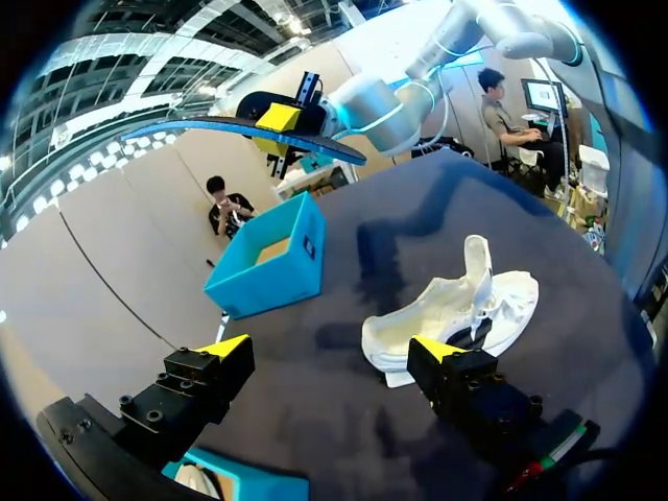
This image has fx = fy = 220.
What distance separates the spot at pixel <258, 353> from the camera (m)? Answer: 0.46m.
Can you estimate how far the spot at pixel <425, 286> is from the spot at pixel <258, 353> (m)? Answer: 0.40m.
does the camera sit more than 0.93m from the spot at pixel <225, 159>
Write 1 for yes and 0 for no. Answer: 1
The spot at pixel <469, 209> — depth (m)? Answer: 0.50m.
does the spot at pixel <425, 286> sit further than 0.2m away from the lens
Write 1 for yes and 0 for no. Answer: 1
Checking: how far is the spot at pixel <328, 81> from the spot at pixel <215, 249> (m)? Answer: 2.13m.
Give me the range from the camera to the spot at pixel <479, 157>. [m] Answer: 1.73m.
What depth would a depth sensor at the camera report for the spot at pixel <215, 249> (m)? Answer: 2.12m.
